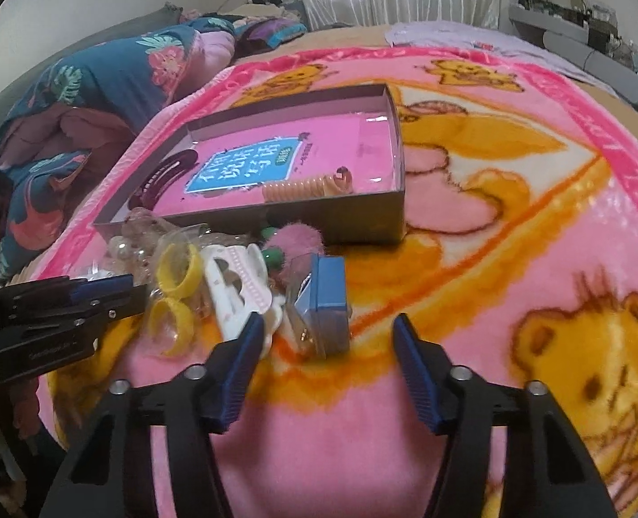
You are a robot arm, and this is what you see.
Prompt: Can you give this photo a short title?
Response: Small accessories on a bear blanket

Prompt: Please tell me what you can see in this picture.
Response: An open, shallow dark box with a pink interior sits on a pink and orange bear-patterned blanket, with a cluster of small items in front of it and black gripper jaws in the foreground.

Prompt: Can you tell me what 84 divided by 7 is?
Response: 12

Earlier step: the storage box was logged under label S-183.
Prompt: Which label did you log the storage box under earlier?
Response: The storage box was logged under label S-183.

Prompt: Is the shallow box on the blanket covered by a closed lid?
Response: No, the box is open and you can see inside it.

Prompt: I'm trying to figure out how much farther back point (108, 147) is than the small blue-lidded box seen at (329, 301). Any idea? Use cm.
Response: 36.5

